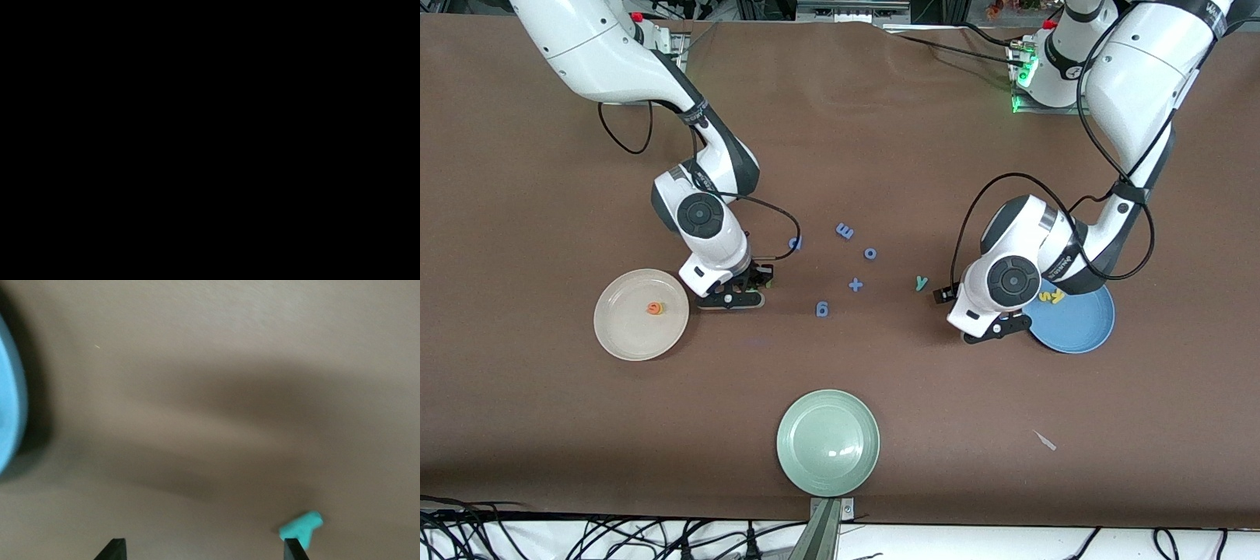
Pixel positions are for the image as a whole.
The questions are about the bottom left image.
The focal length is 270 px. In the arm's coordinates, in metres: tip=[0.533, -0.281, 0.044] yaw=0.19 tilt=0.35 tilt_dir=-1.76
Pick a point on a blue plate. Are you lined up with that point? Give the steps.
Blue plate: pixel (10, 412)
Spot straight below the gripper: (217, 497)
Gap right in the image ≈ -0.145 m
Gap up in the image ≈ 0.070 m
Image right, in the arm's axes = (cos(yaw), sin(yaw)) = (cos(0.19), sin(0.19)) = (0.982, 0.189)
Image up, in the arm's axes = (-sin(yaw), cos(yaw)) = (-0.189, 0.982)
Move = gap right * image right + gap up * image up = -0.145 * (0.982, 0.189) + 0.070 * (-0.189, 0.982) = (-0.156, 0.041) m
Target = tip + move = (0.533, -0.281) + (-0.156, 0.041) = (0.377, -0.240) m
Length of the move = sqrt((-0.156)^2 + 0.041^2) = 0.161 m
Lined up (within 0.02 m)? 0.161 >= 0.02, so no
